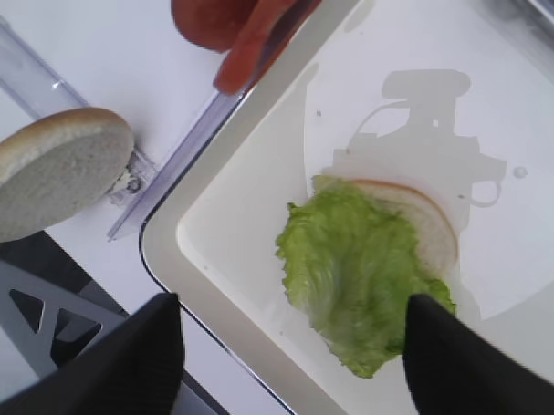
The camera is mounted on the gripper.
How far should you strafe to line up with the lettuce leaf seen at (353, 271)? 0.030m to the right.
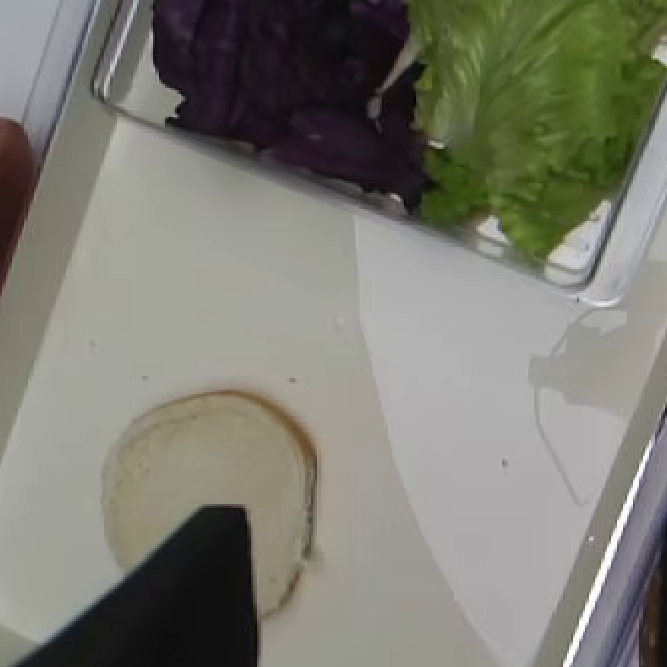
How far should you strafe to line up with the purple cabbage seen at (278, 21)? 0.063m to the left.
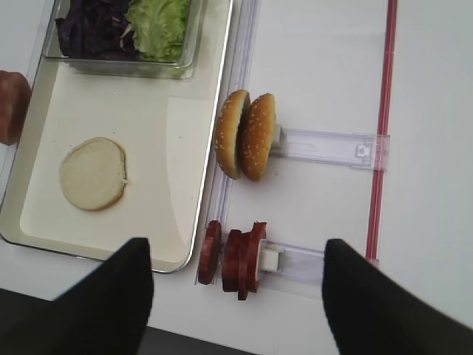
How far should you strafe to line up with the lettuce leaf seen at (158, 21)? 0.094m to the left.
